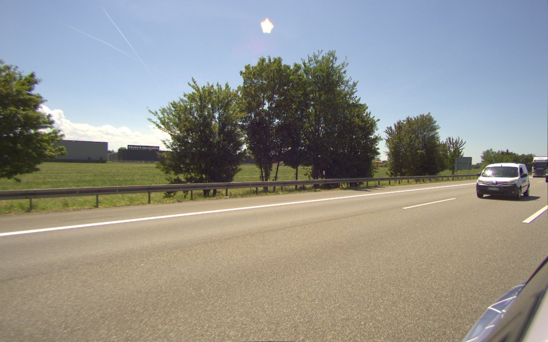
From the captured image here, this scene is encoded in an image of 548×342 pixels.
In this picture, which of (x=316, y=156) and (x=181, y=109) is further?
(x=316, y=156)

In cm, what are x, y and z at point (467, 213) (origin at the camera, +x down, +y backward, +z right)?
(144, -920, 640)

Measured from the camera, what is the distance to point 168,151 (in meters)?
18.3

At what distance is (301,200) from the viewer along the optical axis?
1274cm

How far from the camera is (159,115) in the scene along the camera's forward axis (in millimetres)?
18106

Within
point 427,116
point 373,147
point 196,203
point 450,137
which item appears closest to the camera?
point 196,203

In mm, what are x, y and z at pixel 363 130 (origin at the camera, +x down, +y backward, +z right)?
(-3595, -28293, 9317)

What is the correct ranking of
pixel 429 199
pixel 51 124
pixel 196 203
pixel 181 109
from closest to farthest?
1. pixel 196 203
2. pixel 429 199
3. pixel 51 124
4. pixel 181 109

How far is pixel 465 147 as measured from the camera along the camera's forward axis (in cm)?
5430

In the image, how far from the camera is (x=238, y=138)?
61.9 feet

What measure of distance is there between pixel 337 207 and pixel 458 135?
56544 mm

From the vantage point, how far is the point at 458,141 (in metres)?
55.1

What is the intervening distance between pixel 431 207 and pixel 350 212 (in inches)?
143

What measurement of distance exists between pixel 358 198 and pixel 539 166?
62544 millimetres

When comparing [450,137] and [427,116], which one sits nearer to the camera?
[427,116]

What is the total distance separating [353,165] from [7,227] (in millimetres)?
27582

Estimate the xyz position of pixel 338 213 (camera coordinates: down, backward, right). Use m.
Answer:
(1.42, -9.17, 2.21)

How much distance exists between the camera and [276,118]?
22.8 metres

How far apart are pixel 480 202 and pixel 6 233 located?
53.0 ft

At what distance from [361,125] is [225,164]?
16.5 meters

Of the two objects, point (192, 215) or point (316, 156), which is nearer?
point (192, 215)

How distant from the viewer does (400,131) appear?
37.8 meters

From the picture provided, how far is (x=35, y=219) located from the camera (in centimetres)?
833
